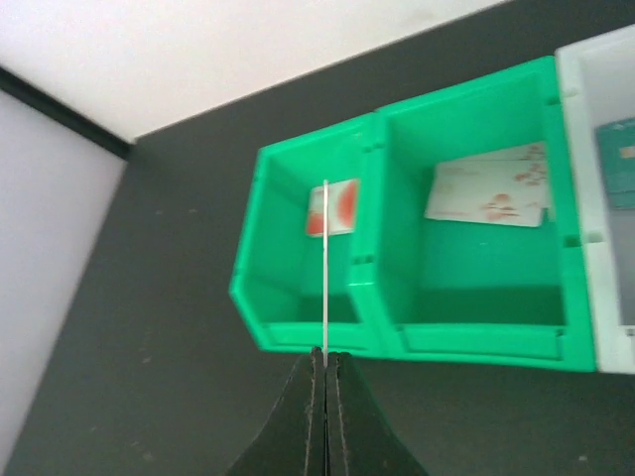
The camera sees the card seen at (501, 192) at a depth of 29.5 cm.
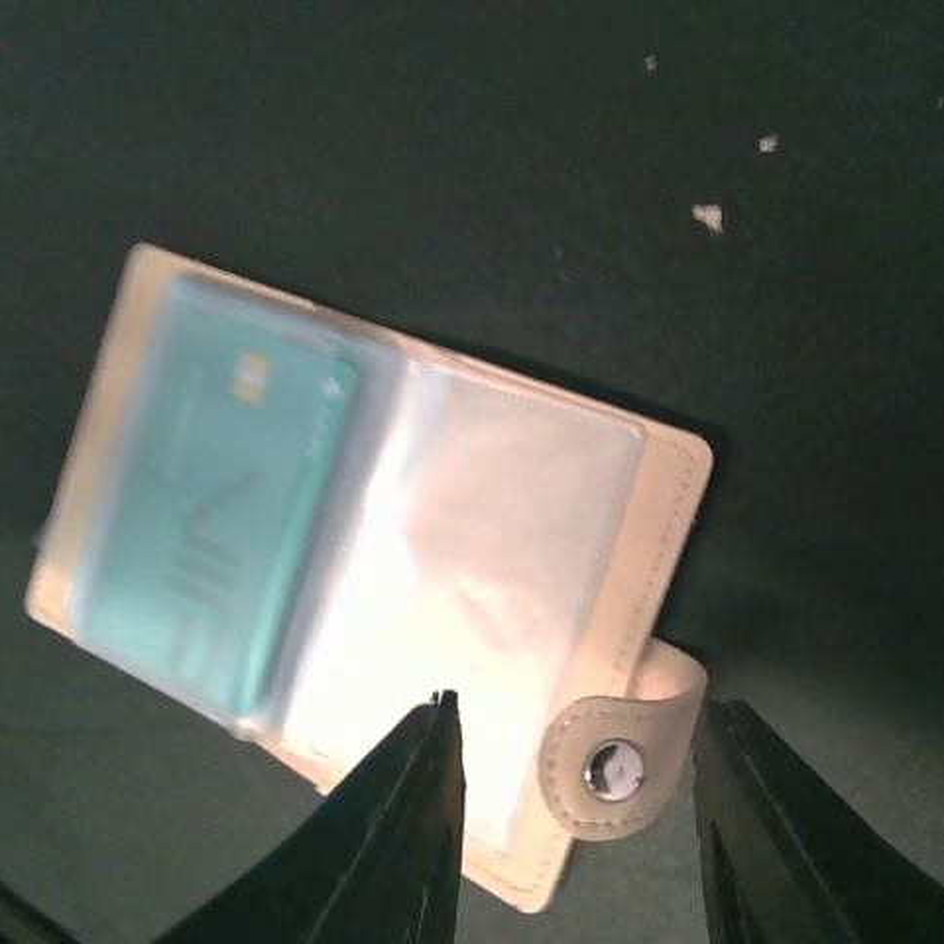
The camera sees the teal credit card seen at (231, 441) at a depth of 18.0 cm.
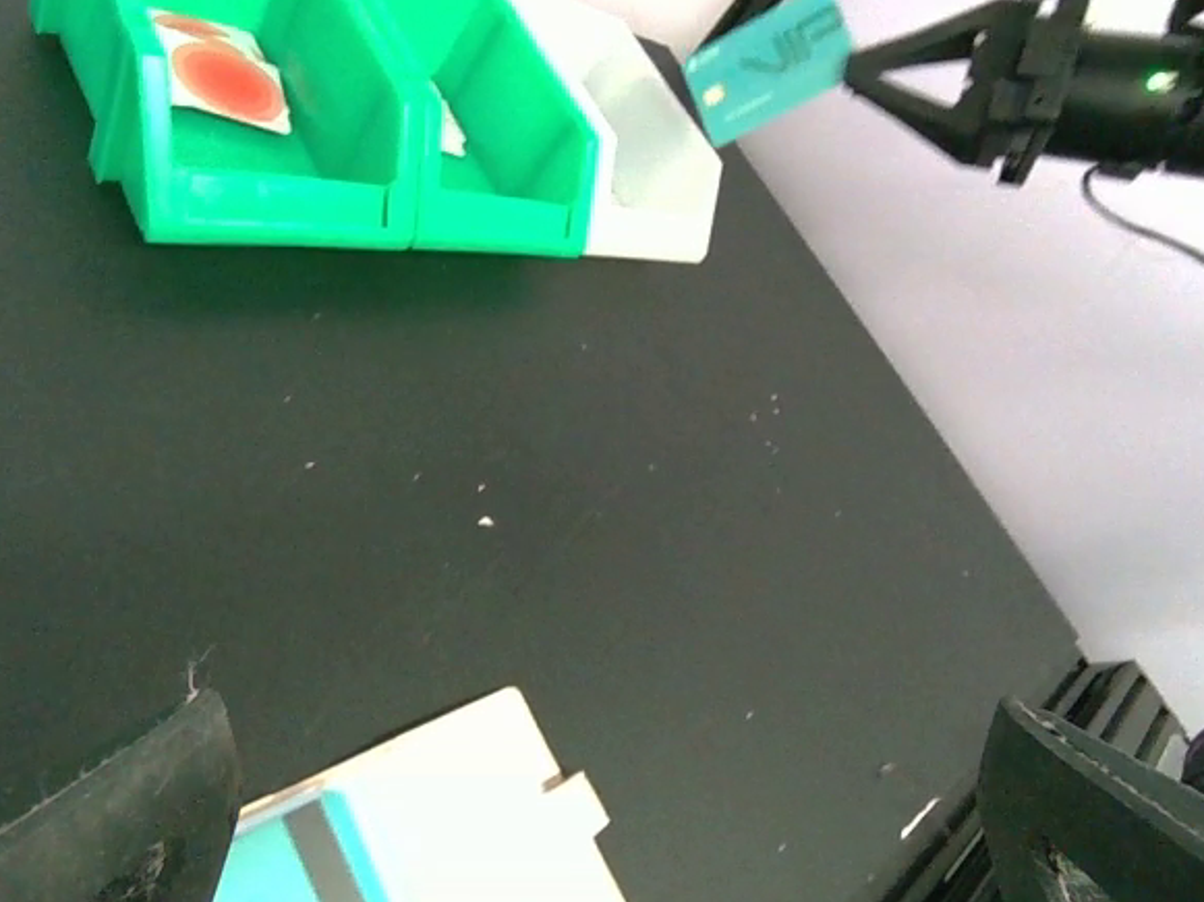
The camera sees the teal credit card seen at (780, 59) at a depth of 41.8 cm.
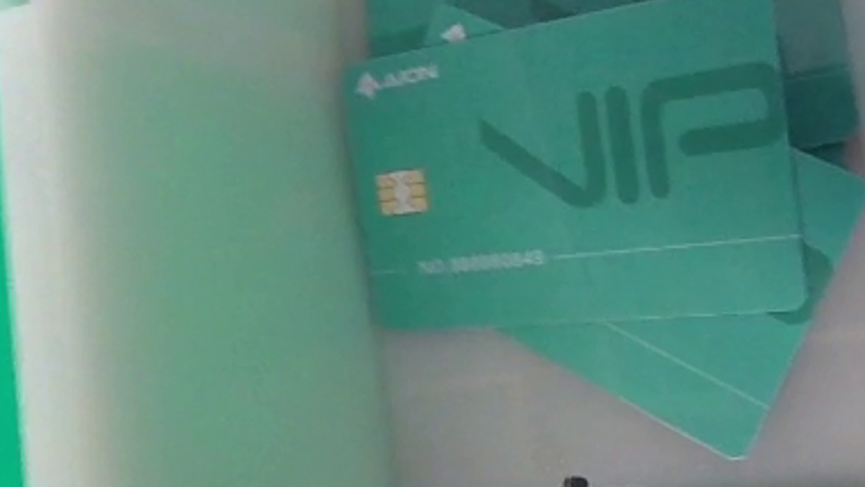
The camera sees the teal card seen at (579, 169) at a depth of 16.2 cm.
